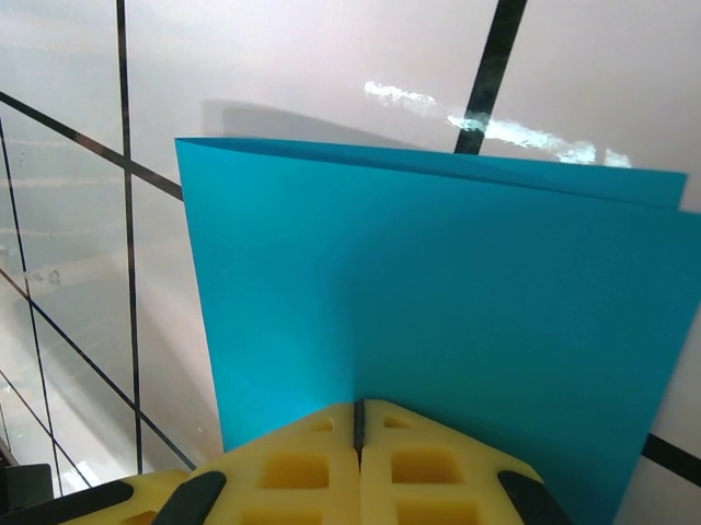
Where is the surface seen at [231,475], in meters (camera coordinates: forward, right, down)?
(0.064, -0.018, 0.031)

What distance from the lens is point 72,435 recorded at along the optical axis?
0.236m

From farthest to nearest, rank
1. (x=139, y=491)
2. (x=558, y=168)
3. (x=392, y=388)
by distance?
(x=139, y=491) → (x=392, y=388) → (x=558, y=168)

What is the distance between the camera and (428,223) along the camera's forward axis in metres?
0.071

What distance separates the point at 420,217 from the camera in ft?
0.233

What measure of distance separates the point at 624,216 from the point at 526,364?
0.088 ft

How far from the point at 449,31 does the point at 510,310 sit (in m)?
0.043

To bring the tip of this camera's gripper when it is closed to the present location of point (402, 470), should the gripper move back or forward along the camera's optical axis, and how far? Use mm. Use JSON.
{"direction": "back", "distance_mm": 21}

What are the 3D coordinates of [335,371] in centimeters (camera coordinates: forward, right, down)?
(9.3, -0.3, 2.2)

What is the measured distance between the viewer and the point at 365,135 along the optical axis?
77mm

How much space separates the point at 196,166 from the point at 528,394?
0.078 meters

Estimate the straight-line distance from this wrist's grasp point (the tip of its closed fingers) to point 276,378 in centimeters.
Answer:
2.5

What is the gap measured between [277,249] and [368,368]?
0.100ft

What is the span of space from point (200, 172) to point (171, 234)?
0.127 ft

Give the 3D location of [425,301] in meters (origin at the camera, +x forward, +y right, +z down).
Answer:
(0.075, 0.013, 0.006)

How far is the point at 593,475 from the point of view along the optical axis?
68mm

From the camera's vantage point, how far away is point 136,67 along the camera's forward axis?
0.369 feet

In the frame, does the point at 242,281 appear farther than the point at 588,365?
Yes

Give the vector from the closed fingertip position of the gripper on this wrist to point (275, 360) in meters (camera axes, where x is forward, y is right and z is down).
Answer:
(0.010, -0.020, -0.012)

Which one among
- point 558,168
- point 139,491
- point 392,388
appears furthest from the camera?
point 139,491

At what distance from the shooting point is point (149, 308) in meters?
0.144

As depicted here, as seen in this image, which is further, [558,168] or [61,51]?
[61,51]

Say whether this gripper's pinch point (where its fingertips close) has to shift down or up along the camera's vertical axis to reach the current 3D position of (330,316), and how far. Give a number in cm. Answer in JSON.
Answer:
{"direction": "up", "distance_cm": 2.4}

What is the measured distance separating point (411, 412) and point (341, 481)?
0.025m

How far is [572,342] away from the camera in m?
0.064

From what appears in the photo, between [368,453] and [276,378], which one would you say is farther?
[276,378]

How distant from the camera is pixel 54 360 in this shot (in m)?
0.221
